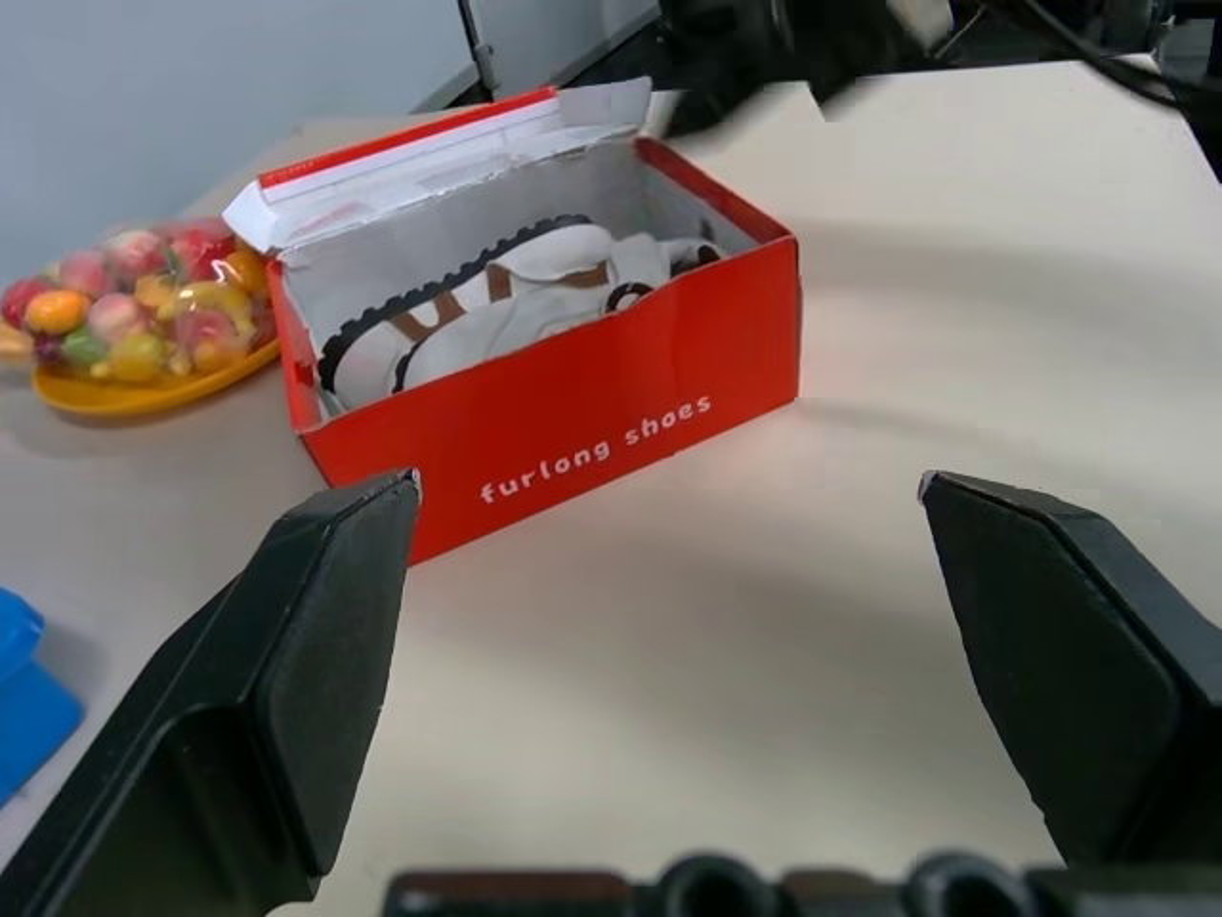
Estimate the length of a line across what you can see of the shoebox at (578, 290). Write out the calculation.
Physical size ≈ 20.0 cm
Edges: (285, 385), (781, 225)
Apparent size = √((781 − 285)² + (385 − 225)²) = 521 px
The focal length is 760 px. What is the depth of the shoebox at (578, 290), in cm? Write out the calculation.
Distance from the camera = focal length × physical size / apparent size = 760 × 20.0 / 521 = 29.2 cm
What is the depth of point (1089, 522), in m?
0.074
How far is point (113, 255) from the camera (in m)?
0.448
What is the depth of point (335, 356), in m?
0.322
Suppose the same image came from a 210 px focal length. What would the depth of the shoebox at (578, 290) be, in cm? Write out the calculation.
Distance from the camera = focal length × physical size / apparent size = 210 × 20.0 / 521 = 8.1 cm
